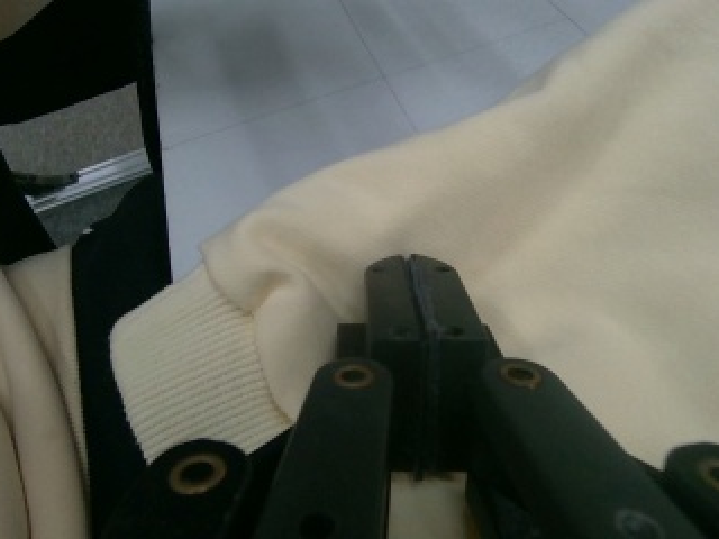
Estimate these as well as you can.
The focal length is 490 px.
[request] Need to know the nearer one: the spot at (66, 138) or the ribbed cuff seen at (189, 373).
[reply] the ribbed cuff seen at (189, 373)
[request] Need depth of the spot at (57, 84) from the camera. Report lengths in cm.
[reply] 106.3 cm
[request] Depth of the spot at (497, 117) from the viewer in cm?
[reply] 16.1 cm
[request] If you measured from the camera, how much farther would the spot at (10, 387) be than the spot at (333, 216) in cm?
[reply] 6.6 cm
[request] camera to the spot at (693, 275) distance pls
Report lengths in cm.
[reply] 14.8 cm
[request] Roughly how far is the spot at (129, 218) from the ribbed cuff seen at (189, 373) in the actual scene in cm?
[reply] 20.2 cm
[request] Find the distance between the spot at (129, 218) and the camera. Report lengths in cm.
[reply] 29.3 cm
